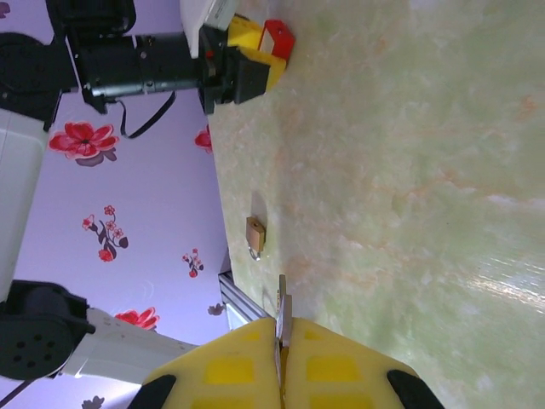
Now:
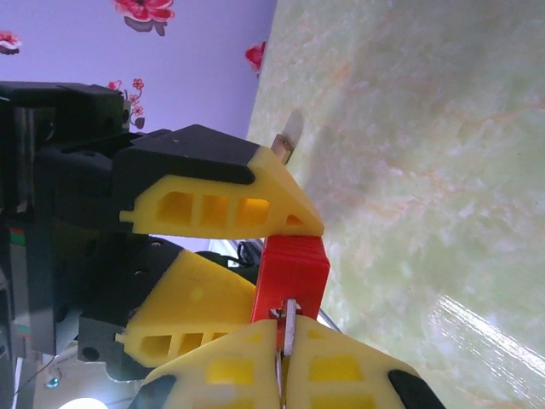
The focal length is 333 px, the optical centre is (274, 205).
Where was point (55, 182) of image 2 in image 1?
moved
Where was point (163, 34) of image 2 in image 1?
[115, 159]
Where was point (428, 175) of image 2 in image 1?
[383, 246]
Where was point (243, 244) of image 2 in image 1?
hidden
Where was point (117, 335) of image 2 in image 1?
out of view
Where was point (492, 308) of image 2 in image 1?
[482, 368]
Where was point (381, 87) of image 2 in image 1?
[315, 167]
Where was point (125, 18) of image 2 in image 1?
[77, 160]
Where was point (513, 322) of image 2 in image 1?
[505, 381]
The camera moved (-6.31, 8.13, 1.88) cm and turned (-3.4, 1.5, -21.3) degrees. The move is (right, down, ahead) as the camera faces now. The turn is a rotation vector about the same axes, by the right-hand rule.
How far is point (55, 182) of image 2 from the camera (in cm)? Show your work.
In image 1: it moved, so can't triangulate
Depth by eye ≈ 9.0 cm
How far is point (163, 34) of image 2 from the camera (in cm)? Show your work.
In image 1: (115, 159)
Lens distortion: small
Without the rotation = (115, 159) rotated by (3.4, -1.5, 21.3) degrees = (134, 80)
Disparity in y = 80 - 34 = 46 px
Pixels from centre = 80 - 205 = -125 px
Depth = (focal length · move down - pixels from centre · move ahead) / disparity = (333 · 8.13 - (-125) · 1.88) / 46 = (2707.29 - (-235)) / 46 = 2942.29 / 46 = 64.0 cm
